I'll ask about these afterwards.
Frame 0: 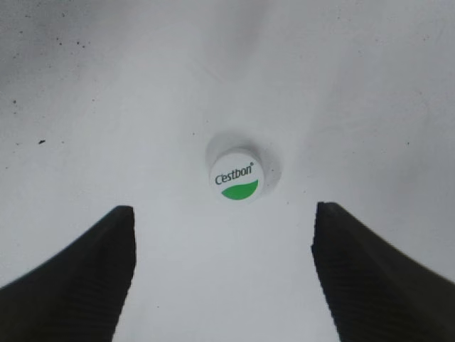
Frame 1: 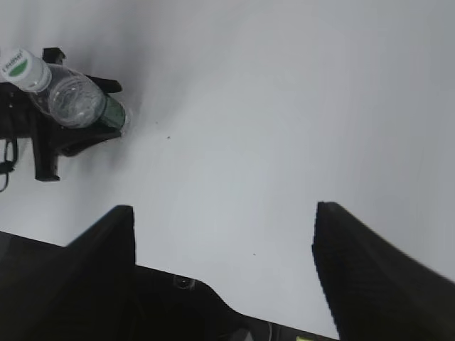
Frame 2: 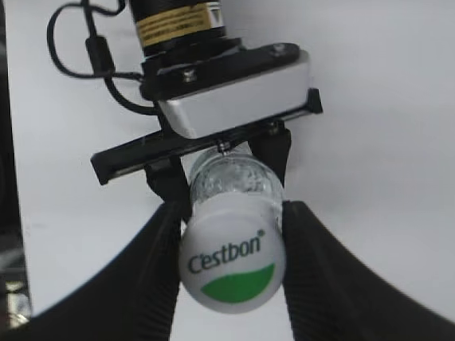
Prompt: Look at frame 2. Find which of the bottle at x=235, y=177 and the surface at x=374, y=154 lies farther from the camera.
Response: surface at x=374, y=154

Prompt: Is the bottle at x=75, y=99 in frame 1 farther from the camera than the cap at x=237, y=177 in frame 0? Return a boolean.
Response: True

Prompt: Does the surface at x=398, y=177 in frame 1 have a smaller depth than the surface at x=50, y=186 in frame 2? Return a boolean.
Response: False

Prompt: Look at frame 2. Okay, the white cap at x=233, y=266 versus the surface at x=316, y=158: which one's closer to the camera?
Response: white cap at x=233, y=266

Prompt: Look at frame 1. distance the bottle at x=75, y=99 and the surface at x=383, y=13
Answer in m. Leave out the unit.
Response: 0.374

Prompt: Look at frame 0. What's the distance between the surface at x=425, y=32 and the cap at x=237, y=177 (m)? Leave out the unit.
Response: 0.115

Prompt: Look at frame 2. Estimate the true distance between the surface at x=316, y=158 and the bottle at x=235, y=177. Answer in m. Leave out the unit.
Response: 0.136

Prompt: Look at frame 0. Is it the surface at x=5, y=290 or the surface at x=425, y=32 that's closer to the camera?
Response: surface at x=5, y=290

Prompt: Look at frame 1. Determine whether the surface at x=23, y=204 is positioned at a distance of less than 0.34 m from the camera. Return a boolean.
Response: False

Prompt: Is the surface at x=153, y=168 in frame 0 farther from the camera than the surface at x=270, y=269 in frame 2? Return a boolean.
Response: True

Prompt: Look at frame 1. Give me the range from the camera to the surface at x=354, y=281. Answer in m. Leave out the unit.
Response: 0.090

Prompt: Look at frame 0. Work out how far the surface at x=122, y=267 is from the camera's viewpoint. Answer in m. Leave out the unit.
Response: 0.108

